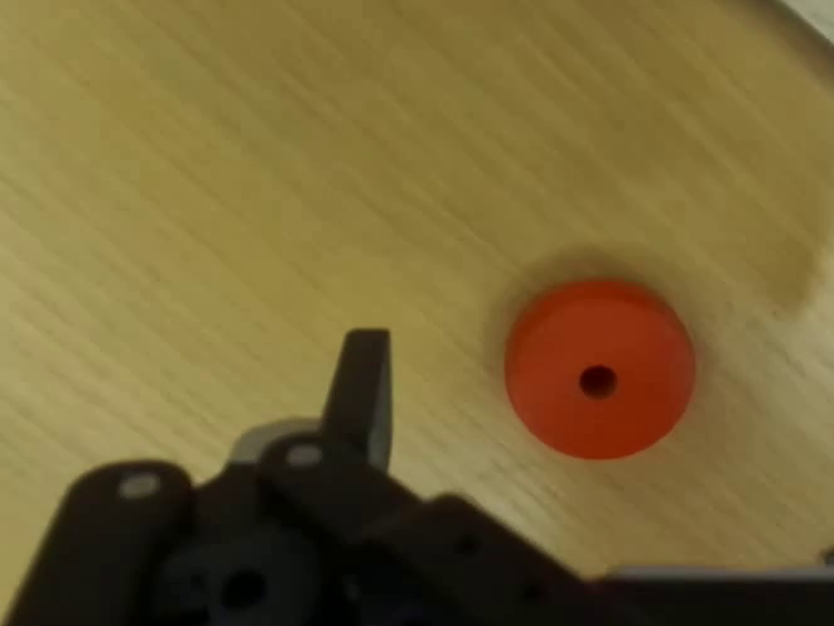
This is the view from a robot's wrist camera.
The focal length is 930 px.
Is the orange disc closer to the image's right edge than to its left edge?
Options: yes | no
yes
Would the orange disc be on the right or left hand side of a person facing the camera head-on?
Options: right | left
left
